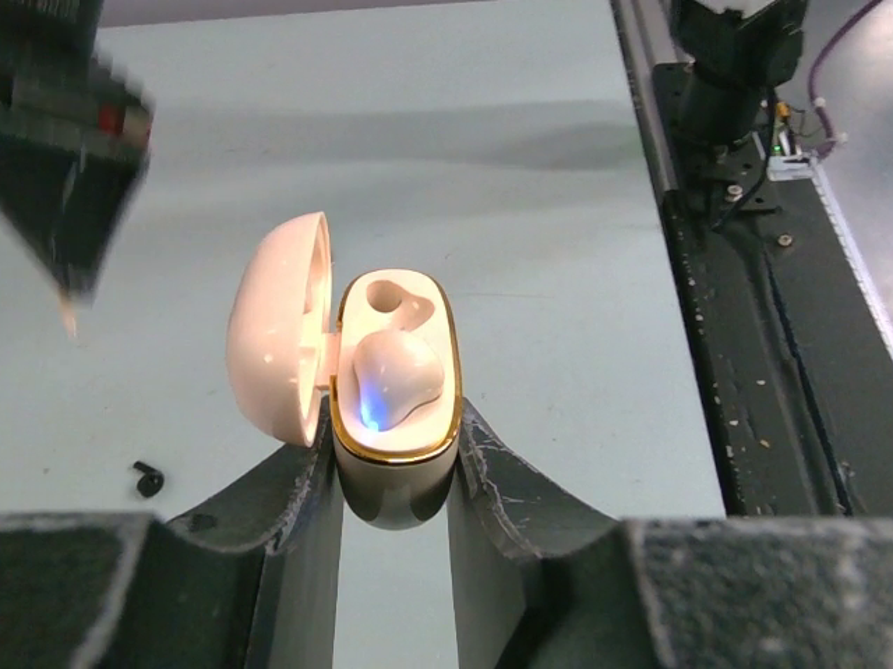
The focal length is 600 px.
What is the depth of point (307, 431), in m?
0.099
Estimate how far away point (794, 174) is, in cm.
49.9
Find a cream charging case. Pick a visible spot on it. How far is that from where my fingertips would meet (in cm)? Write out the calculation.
Where the fingertips would meet: pixel (401, 412), depth ~ 14.9 cm
Cream charging case: pixel (384, 361), depth ~ 9.9 cm
Ahead = object depth - fingertip depth = 9.9 - 14.9 = -5.0 cm
Right of the fingertips ~ -0.2 cm
Down from the fingertips ~ -1.5 cm
Distance = sqrt(ahead**2 + right**2 + down**2) = sqrt((-5.0)**2 + (-0.2)**2 + (-1.5)**2) = 5.2 cm
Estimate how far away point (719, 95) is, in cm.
47.4
